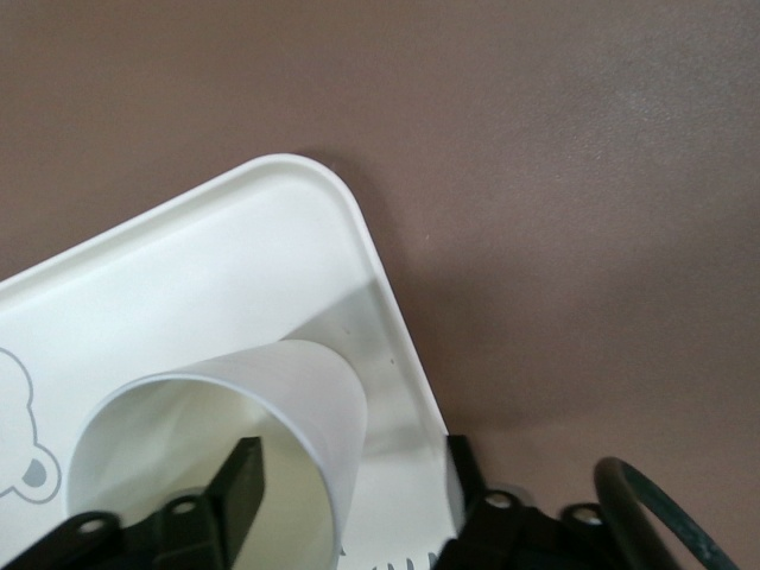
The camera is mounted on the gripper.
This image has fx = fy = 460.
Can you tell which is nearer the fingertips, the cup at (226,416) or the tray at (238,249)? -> the cup
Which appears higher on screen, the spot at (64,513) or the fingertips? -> the fingertips
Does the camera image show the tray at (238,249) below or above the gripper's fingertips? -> above
